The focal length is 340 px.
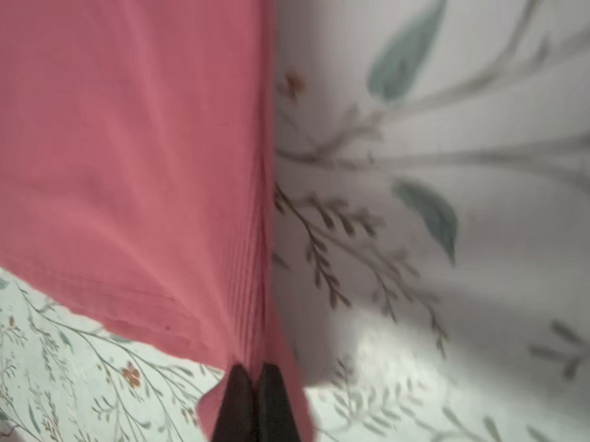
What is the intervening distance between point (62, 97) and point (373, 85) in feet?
0.486

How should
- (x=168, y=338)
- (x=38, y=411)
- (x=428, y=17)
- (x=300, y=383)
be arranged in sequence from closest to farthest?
(x=428, y=17)
(x=300, y=383)
(x=168, y=338)
(x=38, y=411)

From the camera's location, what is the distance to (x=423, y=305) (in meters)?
0.115

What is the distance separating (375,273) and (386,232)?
0.014 metres

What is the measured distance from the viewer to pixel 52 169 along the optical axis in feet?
0.581

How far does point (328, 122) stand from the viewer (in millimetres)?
118

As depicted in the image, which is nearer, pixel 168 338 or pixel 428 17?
pixel 428 17

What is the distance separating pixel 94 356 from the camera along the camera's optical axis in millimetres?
213

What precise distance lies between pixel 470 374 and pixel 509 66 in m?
0.084

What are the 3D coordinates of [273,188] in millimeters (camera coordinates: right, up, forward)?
(-9, 12, 131)

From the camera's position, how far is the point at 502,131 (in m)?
0.097

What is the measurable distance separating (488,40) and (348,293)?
8.4 cm

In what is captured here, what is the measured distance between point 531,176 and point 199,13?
4.59 inches

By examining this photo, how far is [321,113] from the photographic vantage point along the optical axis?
0.118 meters

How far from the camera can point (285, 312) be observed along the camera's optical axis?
13.9 centimetres

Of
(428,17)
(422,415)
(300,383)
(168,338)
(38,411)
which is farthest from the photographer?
(38,411)

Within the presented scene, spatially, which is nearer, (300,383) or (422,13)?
(422,13)

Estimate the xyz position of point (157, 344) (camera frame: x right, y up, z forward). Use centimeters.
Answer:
(-7.5, -6.2, 17.8)

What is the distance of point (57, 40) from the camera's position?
0.476 feet

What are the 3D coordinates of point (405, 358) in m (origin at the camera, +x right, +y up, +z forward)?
(0.036, -0.042, 0.120)

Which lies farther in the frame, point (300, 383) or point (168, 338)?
point (168, 338)

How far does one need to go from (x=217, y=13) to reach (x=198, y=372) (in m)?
0.153

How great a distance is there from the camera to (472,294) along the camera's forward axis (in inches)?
4.25
